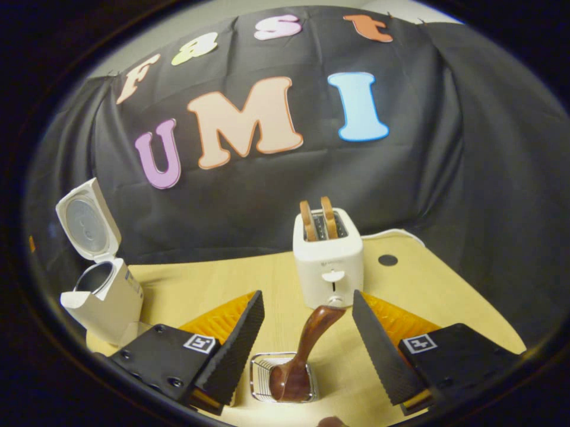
Work out how far the white toaster at (x=330, y=258) is from pixel (x=450, y=272). Roughly is fine. Reply in plain English.
Answer:
My estimate is 345 mm.
Distance of the white toaster at (x=330, y=258) from camera < 700 mm? Reply YES or NO.
Answer:
YES
What's the z-distance of pixel (x=450, y=272) from the camera? Roughly is fine. Reply in plain English.
Answer:
Depth: 316 mm.
